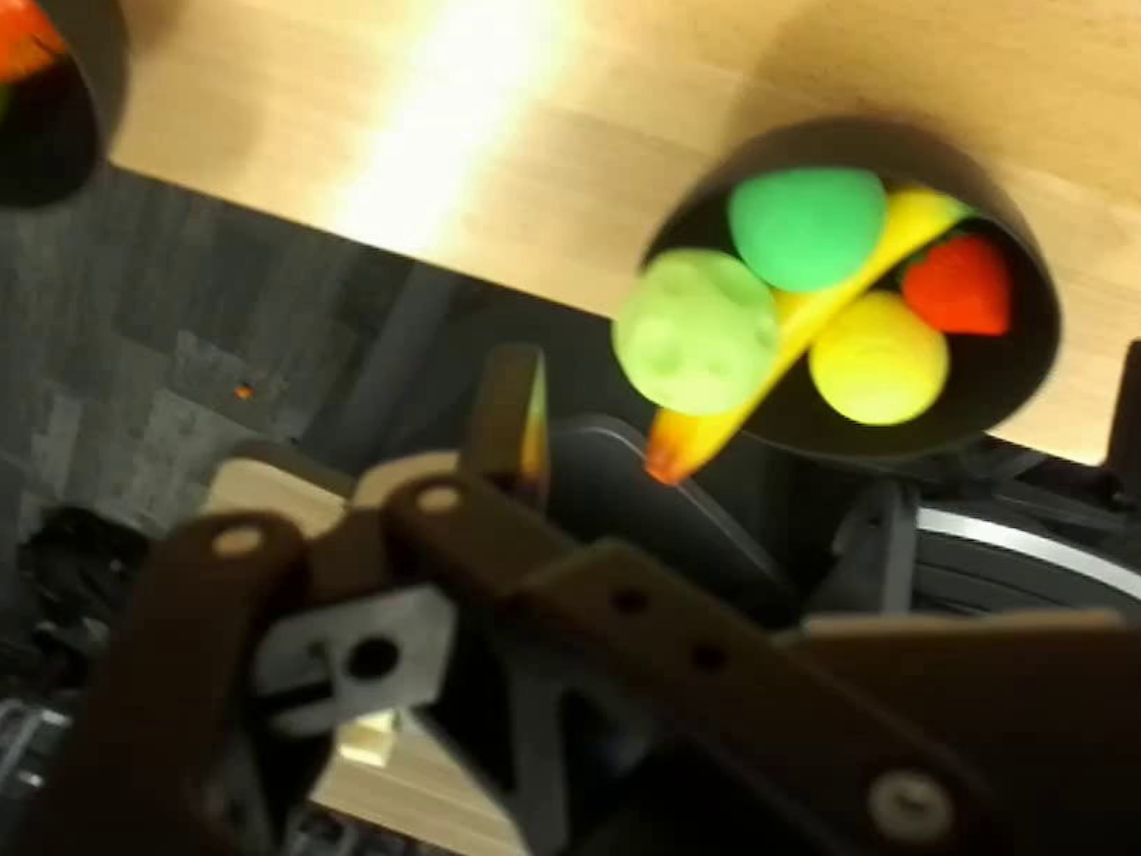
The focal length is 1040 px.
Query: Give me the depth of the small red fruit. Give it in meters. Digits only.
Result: 0.428
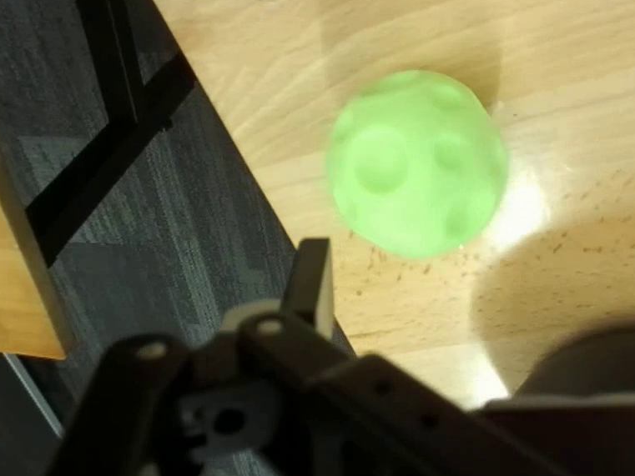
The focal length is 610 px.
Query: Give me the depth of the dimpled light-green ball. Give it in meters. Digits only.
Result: 0.192
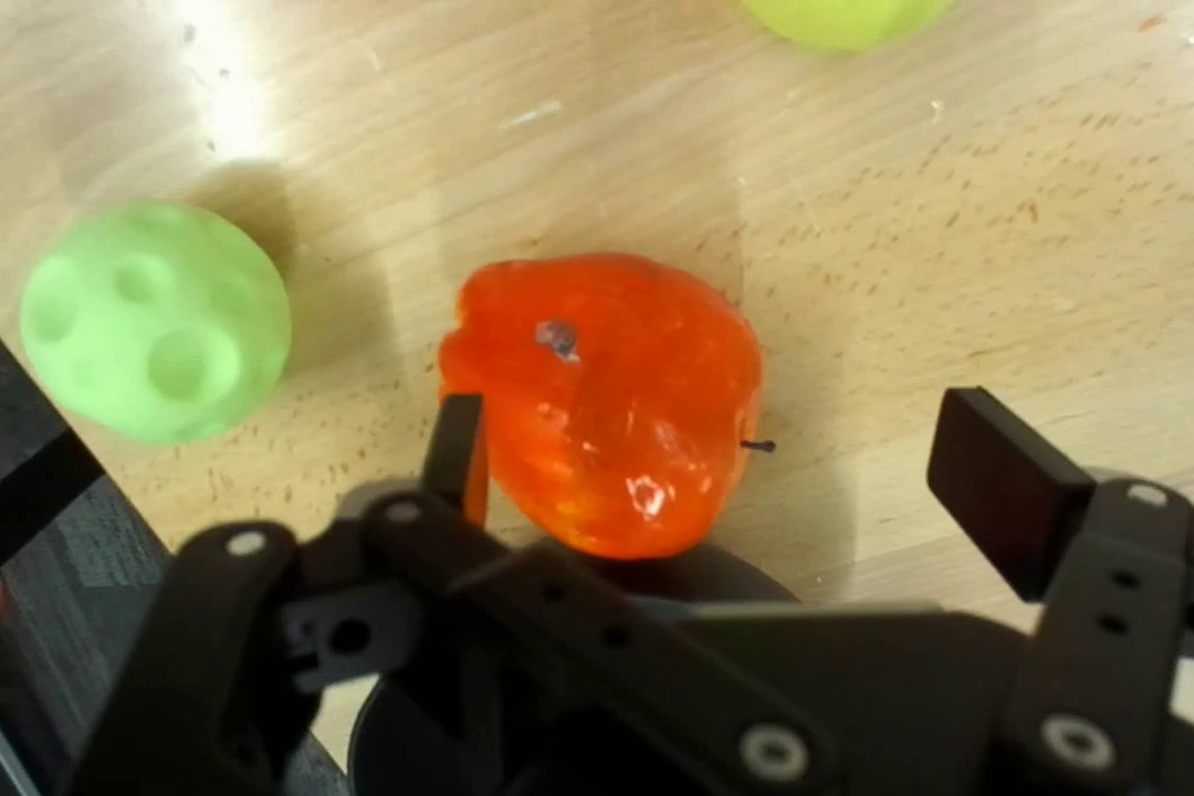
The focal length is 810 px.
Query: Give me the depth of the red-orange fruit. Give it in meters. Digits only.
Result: 0.181
